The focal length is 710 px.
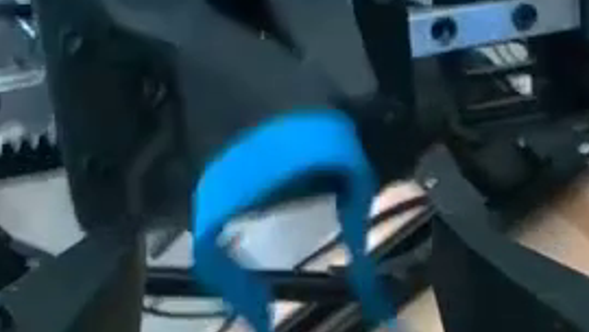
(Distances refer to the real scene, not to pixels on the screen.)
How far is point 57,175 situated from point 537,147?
49.4cm

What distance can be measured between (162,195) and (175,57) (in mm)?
32

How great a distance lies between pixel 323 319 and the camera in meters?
0.644

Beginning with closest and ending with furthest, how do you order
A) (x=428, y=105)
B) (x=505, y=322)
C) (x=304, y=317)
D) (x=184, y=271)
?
(x=505, y=322) → (x=428, y=105) → (x=184, y=271) → (x=304, y=317)

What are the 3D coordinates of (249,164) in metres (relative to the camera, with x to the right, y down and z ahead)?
(-0.005, 0.000, 0.083)

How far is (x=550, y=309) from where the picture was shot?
7.7 centimetres

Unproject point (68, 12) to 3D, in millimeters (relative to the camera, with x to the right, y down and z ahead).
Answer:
(-42, -29, 128)

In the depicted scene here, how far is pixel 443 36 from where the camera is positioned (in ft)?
0.551

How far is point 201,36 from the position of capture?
0.365 ft

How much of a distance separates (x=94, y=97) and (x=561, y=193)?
0.523 m

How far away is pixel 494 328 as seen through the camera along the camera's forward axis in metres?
0.089

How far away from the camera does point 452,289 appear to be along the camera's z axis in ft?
0.331

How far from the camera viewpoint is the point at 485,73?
7.22 inches

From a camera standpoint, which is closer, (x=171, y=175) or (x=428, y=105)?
(x=171, y=175)

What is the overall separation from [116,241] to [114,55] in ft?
0.163

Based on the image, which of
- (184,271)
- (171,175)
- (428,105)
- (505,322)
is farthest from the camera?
(184,271)

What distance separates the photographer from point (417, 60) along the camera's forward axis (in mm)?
178

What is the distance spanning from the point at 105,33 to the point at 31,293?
6.5 cm

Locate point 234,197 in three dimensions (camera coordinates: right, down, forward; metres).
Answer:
(-0.007, 0.004, 0.083)

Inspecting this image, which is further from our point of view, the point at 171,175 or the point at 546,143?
the point at 546,143

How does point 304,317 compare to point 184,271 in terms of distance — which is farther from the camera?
point 304,317

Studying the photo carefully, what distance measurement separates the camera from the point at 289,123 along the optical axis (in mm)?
84
